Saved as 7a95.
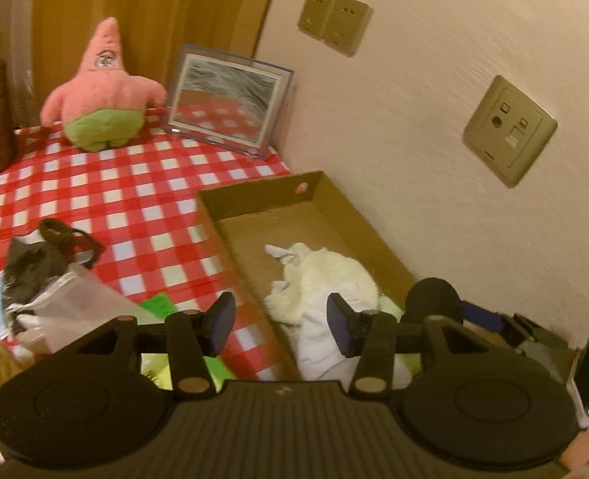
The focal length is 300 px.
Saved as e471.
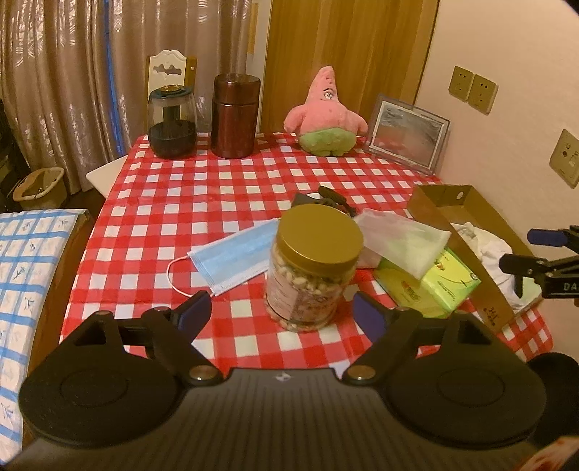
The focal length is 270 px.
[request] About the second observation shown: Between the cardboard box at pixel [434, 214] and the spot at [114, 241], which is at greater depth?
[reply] the cardboard box at pixel [434, 214]
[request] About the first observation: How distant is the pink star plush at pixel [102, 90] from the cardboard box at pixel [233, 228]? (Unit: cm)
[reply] 31.7 cm
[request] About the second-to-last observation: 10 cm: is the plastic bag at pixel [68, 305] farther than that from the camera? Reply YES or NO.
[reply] YES
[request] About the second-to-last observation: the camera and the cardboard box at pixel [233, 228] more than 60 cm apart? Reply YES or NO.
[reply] NO
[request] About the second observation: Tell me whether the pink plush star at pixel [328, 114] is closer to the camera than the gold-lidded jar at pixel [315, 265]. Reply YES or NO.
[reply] NO
